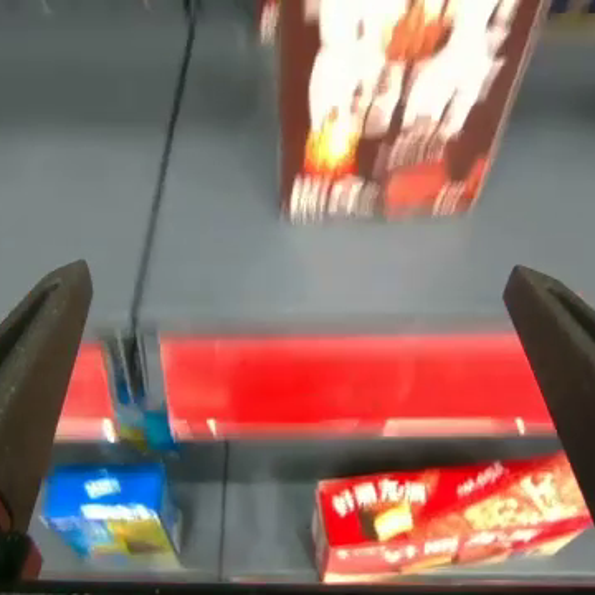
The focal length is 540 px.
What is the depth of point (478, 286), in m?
0.220
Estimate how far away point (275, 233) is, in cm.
24.1
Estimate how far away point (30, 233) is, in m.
0.245
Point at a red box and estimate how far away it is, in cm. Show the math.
Pixel: (418, 521)
Opposite edges: (445, 467), (456, 563)
Span in the image = √((456 − 445)² + (563 − 467)²) = 97 px
Real span ≈ 8.1 cm
Distance from the camera = focal length × real span / span in the image = 540 × 8.1 / 97 = 45.1 cm
